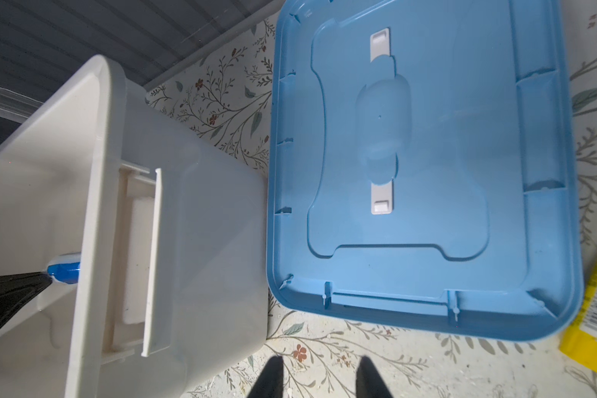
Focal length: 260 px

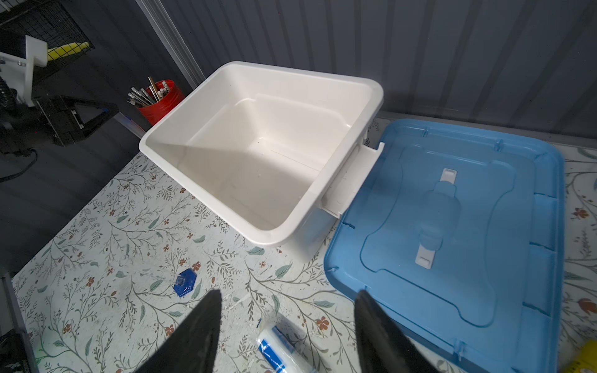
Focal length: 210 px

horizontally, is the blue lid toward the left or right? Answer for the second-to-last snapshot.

Right

